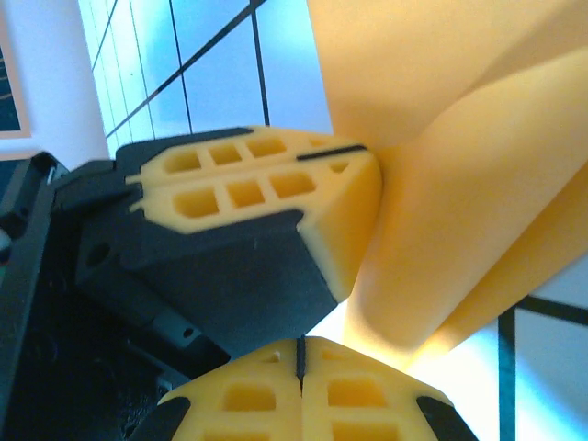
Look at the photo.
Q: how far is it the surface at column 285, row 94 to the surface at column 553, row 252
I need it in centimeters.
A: About 10.5 cm, straight-line.
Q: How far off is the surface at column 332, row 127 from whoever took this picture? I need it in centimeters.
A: I'd say 12.3 cm.
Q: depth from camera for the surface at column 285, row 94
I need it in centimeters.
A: Estimated at 14.2 cm.
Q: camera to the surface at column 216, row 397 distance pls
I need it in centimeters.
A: Roughly 6.5 cm.
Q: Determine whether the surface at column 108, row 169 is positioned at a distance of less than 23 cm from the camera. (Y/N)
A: Y
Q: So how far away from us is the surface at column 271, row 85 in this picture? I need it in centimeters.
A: Estimated at 14.9 cm.
